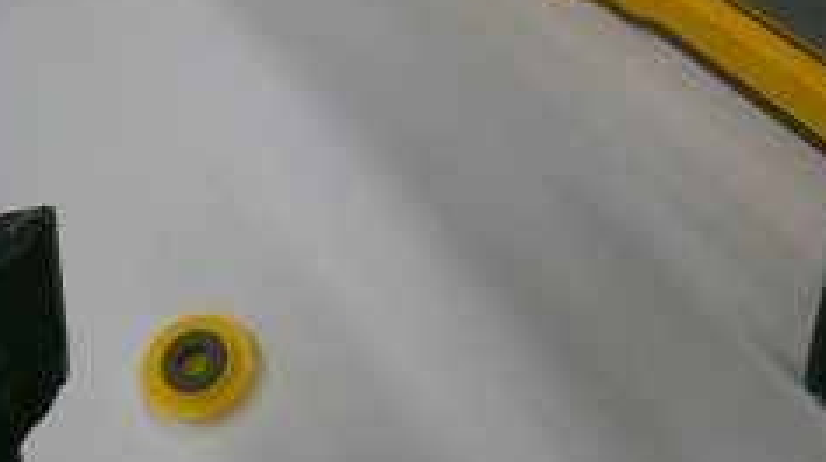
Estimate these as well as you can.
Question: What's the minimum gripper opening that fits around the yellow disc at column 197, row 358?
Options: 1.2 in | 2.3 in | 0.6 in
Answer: 1.2 in

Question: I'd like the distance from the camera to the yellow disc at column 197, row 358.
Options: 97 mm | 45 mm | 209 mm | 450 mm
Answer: 209 mm

